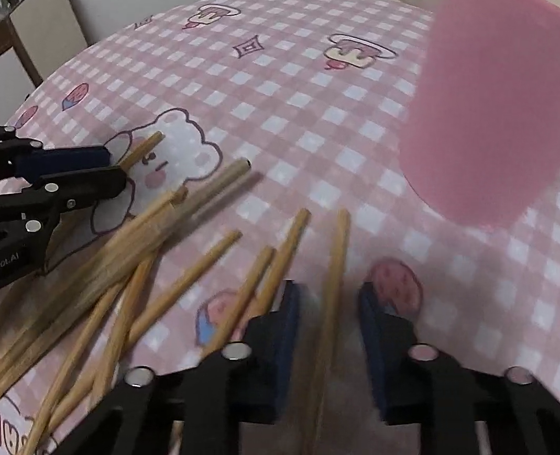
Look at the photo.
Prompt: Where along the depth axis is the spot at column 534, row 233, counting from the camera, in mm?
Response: It's about 127 mm away.

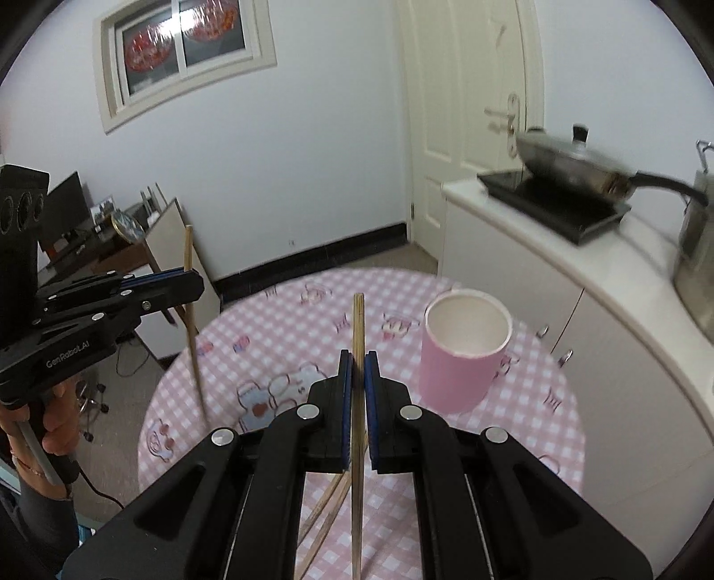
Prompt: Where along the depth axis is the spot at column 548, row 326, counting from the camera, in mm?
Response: It's about 405 mm away.

